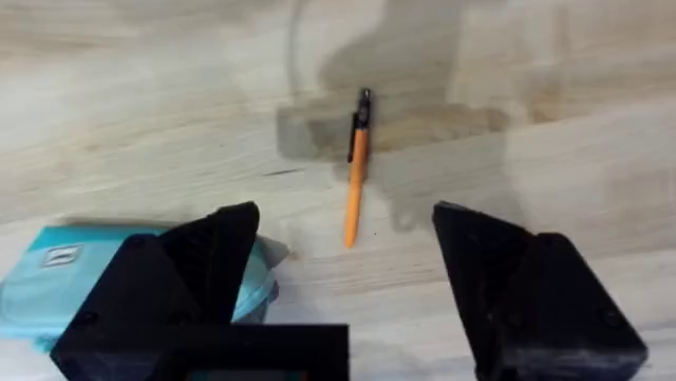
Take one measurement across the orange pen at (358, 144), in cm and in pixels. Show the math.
Real size ≈ 14.3 cm
Edges: (350, 247), (363, 89)
Size in the image = √((363 - 350)² + (247 - 89)²) = 159 px
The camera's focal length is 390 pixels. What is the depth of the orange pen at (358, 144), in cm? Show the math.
Distance from the camera = focal length · real size / size in the image = 390 · 14.3 / 159 = 35.1 cm
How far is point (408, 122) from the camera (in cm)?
32.6
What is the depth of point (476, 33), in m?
0.301
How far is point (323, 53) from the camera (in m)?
0.314
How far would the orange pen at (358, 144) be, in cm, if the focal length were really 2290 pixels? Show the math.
Distance from the camera = focal length · real size / size in the image = 2290 · 14.3 / 159 = 206.0 cm
